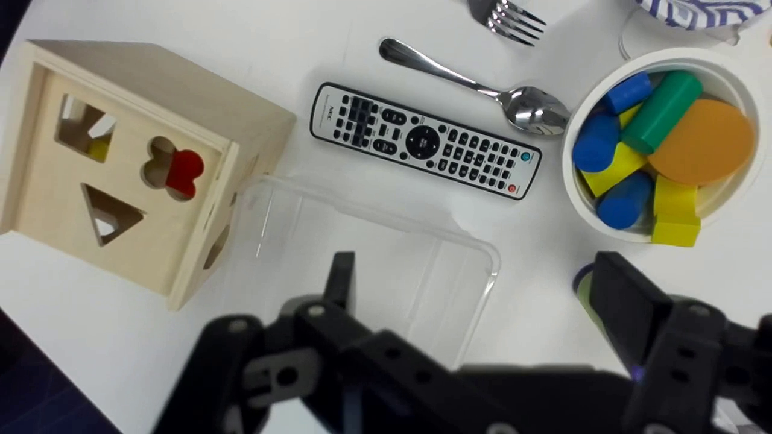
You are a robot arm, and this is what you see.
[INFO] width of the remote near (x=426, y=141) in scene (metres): 0.047
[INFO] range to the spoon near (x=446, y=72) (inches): 14.9
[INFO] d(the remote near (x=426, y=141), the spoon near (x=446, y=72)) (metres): 0.061
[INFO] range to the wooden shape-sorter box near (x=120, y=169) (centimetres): 29.1
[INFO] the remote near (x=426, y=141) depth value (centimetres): 37.9
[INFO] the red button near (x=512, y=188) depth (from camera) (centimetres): 39.9
